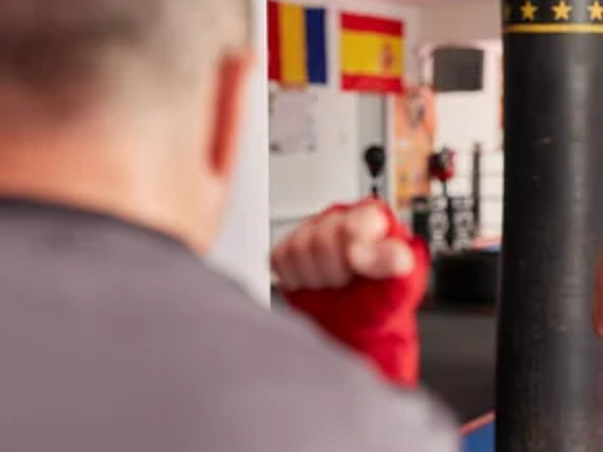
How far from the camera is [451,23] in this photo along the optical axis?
14074 mm

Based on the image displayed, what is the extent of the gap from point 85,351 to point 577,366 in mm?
2887

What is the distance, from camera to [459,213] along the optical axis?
14.2 meters

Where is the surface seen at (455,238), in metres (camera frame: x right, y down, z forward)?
(1.65, 0.13, 13.12)

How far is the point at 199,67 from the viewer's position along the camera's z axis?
78cm

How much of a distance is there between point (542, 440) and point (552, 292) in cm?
43

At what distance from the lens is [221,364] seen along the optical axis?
68cm

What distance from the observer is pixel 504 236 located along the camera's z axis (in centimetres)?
346

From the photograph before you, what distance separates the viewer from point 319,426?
0.67 m

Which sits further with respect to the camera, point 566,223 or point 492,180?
point 492,180

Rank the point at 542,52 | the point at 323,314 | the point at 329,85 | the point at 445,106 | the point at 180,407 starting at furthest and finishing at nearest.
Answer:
the point at 445,106
the point at 329,85
the point at 542,52
the point at 323,314
the point at 180,407

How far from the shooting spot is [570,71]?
3.28 metres

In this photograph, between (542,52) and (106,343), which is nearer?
(106,343)

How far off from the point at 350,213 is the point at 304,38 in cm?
1142

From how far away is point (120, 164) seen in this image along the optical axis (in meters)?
0.76

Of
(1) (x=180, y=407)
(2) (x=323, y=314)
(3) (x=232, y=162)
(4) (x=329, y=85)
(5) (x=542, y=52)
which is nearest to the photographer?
(1) (x=180, y=407)

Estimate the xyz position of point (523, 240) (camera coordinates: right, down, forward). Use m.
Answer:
(0.62, 0.04, 3.39)

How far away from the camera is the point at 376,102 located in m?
14.0

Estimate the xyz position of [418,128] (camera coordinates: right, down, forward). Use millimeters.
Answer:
(1381, -1149, 14485)

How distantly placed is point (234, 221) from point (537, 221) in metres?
1.32

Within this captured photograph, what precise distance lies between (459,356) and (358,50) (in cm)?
608

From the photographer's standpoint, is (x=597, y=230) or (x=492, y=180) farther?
(x=492, y=180)

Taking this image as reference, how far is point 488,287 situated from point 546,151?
6.70 m
